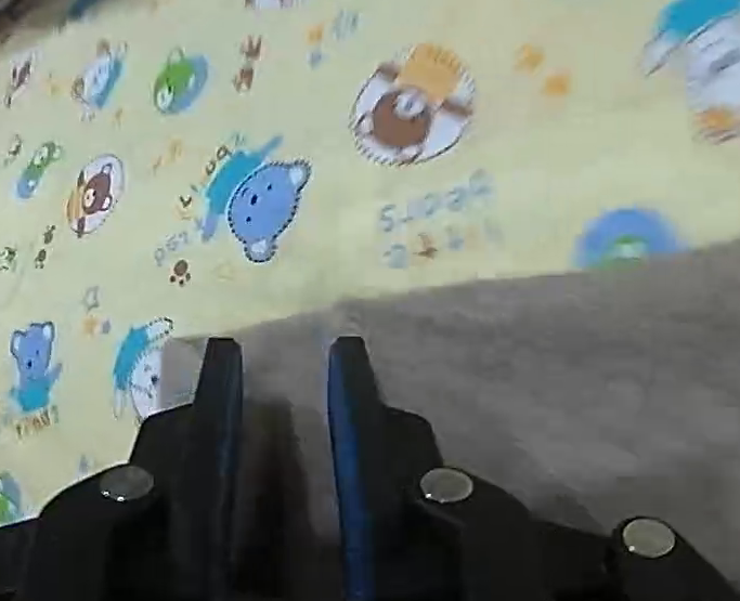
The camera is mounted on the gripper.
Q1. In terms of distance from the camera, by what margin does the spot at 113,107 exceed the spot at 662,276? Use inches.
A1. 5 inches

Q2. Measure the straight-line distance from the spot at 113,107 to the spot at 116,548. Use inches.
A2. 8 inches

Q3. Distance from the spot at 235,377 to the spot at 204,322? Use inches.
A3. 3 inches

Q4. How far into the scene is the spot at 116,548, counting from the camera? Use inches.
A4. 3 inches

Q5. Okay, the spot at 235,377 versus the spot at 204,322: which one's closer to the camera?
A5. the spot at 235,377

